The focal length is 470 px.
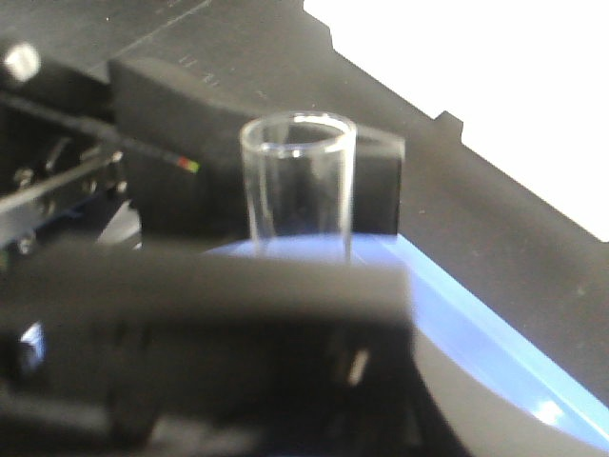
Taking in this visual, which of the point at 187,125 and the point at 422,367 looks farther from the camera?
the point at 187,125

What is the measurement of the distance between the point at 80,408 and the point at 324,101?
38.4 cm

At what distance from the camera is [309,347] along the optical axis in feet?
0.200

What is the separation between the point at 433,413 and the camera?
0.232 ft

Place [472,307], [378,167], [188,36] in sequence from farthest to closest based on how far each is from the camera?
[188,36] → [472,307] → [378,167]

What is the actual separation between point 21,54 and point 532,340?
0.314 metres

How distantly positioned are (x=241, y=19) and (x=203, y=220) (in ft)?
1.442

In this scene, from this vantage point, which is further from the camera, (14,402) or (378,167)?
(378,167)

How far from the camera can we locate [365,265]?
0.062 m

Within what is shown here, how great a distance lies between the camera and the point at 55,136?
11.9cm

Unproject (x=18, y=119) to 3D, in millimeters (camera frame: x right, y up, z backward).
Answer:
(-67, 23, -112)

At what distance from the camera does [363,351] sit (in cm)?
6.2

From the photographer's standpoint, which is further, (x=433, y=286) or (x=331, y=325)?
(x=433, y=286)

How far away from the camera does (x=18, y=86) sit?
0.108 meters

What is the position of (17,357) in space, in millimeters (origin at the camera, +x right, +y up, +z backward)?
(-46, -23, -76)

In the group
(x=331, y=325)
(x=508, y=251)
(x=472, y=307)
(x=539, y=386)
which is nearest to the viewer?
(x=331, y=325)

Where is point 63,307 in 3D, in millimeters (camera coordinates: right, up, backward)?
(-29, -11, -58)

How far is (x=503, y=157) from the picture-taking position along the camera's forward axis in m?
0.363

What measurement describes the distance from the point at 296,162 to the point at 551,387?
256mm

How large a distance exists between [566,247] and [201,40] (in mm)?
384

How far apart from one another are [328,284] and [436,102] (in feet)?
1.175

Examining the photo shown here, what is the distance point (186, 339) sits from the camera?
6.1 cm

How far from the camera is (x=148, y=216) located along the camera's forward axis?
0.431ft
